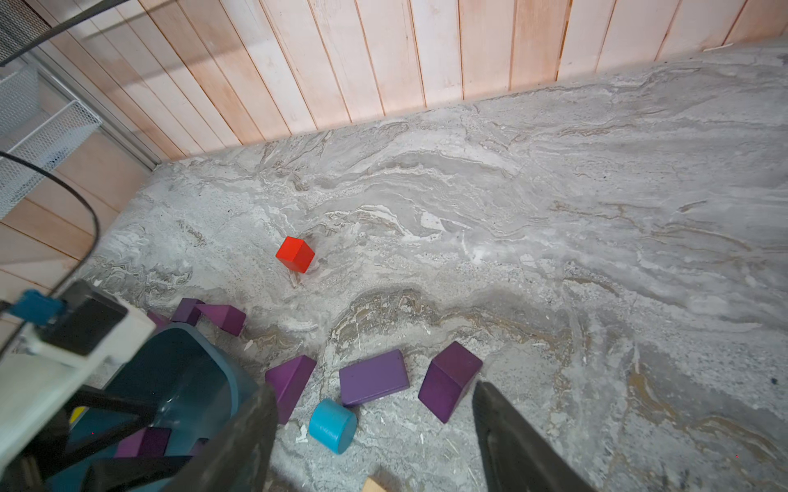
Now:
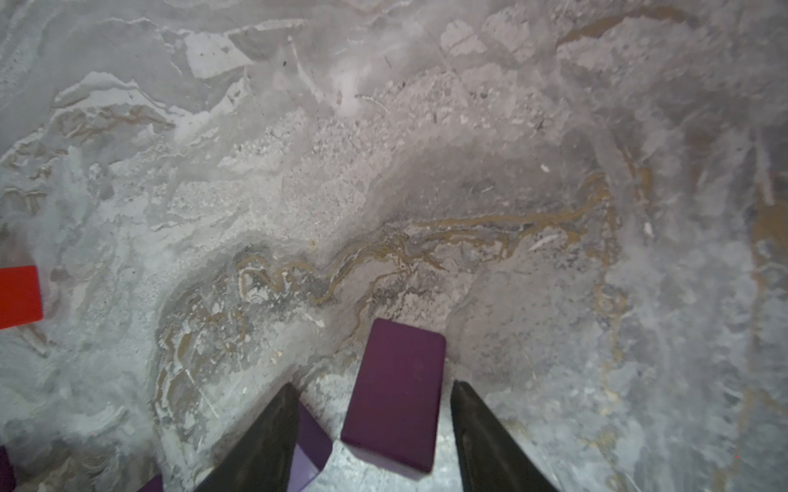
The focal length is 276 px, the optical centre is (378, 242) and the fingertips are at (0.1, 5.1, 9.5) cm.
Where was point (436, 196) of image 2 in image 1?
[499, 307]
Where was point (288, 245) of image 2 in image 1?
[429, 296]
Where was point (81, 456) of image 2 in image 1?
[281, 337]
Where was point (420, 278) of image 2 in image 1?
[480, 334]
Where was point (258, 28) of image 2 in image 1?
[452, 222]
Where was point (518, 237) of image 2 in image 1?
[528, 338]
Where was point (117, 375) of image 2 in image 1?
[323, 310]
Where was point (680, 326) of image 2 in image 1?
[590, 407]
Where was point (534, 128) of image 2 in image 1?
[547, 301]
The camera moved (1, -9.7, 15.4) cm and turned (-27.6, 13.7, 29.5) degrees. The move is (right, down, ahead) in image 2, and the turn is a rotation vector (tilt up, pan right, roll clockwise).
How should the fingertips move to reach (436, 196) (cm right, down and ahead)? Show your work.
In image 1: (499, 307)
Lens distortion: small, but non-square pixels can throw off triangulation
Depth ~ 10.7 cm
Right of the camera = (x - centre x) * depth / focal length = (436 - 378) * 10.7 / 276 = 2.2 cm
Down from the camera = (y - centre y) * depth / focal length = (196 - 242) * 10.7 / 276 = -1.8 cm
From the fingertips = (right, down, depth) - fingertips = (2.2, -1.8, 10.7) - (0.1, 5.1, 9.5) = (2.1, -6.9, 1.2) cm
Would closing now pinch that exact spot? no
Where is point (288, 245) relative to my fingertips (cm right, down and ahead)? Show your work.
In image 1: (429, 296)
Lens distortion: small, but non-square pixels can throw off triangulation
Depth ~ 12.2 cm
Right of the camera = (x - centre x) * depth / focal length = (288 - 378) * 12.2 / 276 = -4.0 cm
Down from the camera = (y - centre y) * depth / focal length = (245 - 242) * 12.2 / 276 = 0.1 cm
From the fingertips = (right, down, depth) - fingertips = (-4.0, 0.1, 12.2) - (0.1, 5.1, 9.5) = (-4.1, -5.0, 2.7) cm
Would closing now pinch that exact spot? no
